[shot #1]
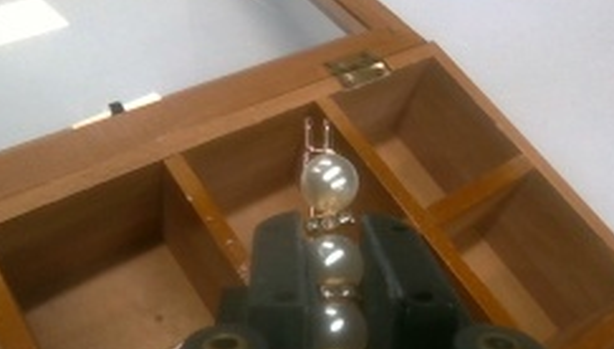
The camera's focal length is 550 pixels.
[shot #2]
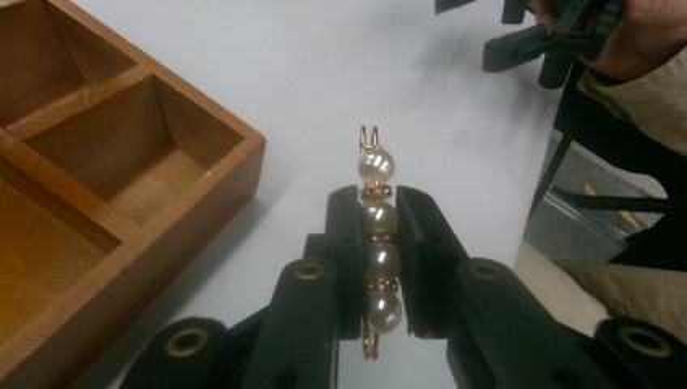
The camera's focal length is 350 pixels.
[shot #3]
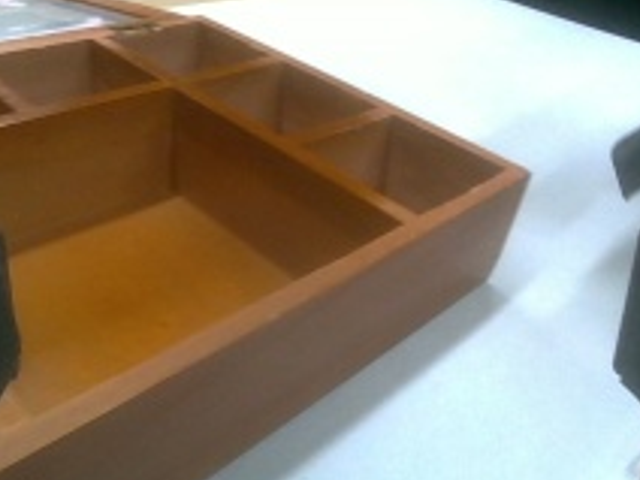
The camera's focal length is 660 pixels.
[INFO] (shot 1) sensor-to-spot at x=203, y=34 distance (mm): 278
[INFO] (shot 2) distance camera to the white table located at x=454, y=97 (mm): 306
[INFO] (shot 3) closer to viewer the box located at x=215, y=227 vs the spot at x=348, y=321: spot at x=348, y=321
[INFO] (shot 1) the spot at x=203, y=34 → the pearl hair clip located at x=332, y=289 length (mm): 211
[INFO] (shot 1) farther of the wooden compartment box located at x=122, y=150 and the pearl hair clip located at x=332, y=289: wooden compartment box
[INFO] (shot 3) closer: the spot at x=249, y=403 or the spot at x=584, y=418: spot at x=249, y=403
